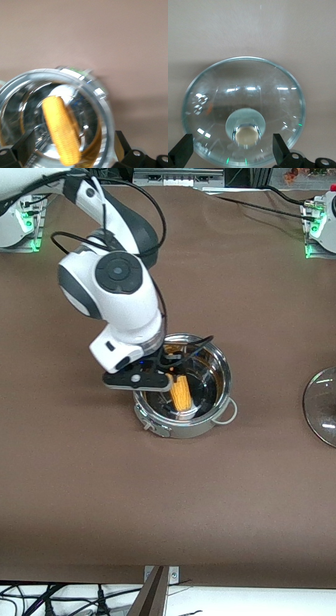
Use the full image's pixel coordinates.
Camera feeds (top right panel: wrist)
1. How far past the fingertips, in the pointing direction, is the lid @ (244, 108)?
Still 9.2 centimetres.
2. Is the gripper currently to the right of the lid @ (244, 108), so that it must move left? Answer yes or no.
no
